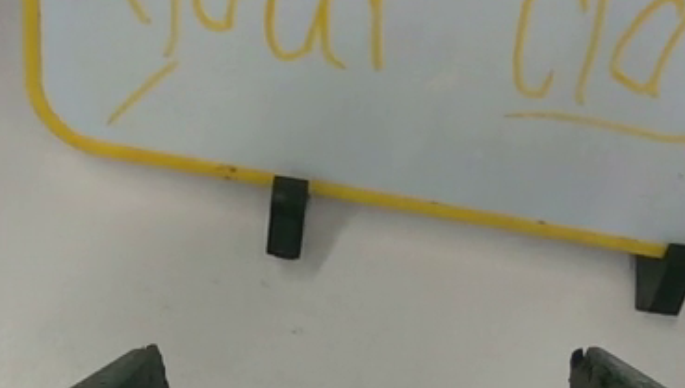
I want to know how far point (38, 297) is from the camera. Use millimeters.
~304 mm
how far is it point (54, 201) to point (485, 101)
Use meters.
~0.171 m
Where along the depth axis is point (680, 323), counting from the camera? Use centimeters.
~33.1 cm
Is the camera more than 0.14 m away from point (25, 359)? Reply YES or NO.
YES
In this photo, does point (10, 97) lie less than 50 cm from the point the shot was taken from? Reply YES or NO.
YES
